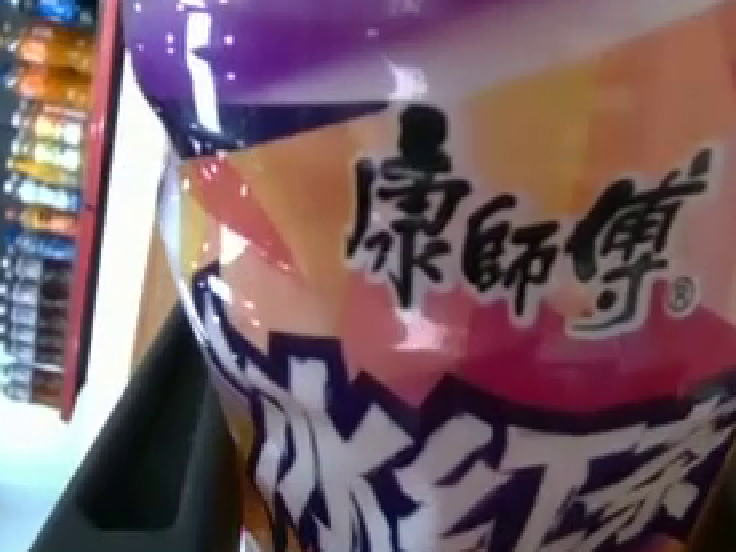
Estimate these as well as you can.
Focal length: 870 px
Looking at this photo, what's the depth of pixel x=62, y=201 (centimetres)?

199.7

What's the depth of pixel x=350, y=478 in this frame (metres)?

0.071

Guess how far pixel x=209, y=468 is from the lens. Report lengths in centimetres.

8.6

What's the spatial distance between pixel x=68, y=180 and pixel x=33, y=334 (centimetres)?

42.6

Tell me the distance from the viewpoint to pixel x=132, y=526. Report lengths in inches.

3.3

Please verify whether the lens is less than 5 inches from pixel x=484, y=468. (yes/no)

yes

